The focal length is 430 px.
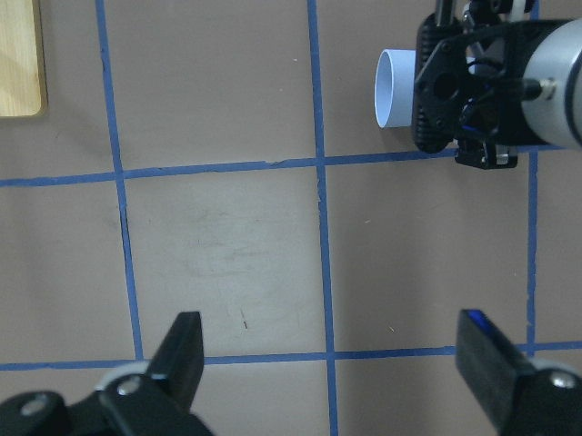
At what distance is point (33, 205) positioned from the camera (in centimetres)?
51.0

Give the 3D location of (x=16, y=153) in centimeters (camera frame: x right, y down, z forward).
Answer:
(-33.4, -7.4, 50.2)

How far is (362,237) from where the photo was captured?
1.631 feet

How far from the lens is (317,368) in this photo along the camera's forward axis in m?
0.522

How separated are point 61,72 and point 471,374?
1.730ft

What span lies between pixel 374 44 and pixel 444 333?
1.133 ft

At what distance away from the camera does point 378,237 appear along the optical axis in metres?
0.496

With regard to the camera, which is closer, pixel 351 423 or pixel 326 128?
pixel 326 128

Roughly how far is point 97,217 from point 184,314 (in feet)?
1.385

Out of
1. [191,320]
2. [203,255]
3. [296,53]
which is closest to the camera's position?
[191,320]

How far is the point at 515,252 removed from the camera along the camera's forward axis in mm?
492

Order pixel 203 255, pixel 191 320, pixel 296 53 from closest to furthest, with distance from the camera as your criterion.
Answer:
1. pixel 191 320
2. pixel 296 53
3. pixel 203 255

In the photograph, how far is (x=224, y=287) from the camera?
513 mm

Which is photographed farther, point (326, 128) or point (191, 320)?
point (326, 128)

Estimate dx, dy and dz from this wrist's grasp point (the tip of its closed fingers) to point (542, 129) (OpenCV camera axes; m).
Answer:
(0.127, -0.088, 0.081)

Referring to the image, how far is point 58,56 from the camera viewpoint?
48.4 cm

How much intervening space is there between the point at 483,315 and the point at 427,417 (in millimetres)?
455

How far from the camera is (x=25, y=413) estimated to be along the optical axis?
8.9cm

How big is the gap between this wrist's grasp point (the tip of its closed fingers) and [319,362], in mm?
388

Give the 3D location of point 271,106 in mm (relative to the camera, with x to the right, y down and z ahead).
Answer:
(-31, -124, 482)

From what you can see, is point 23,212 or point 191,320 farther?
point 23,212

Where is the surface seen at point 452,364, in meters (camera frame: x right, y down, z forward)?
(0.186, 0.179, 0.514)

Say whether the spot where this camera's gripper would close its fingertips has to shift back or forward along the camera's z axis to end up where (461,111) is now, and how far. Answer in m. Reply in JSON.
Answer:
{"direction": "forward", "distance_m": 0.097}

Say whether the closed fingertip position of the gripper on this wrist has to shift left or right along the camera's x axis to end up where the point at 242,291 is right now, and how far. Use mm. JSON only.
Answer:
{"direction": "left", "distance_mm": 79}

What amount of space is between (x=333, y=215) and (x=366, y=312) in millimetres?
124

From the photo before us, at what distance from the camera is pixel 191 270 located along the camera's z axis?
0.512 m

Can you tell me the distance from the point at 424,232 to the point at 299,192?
0.499 ft
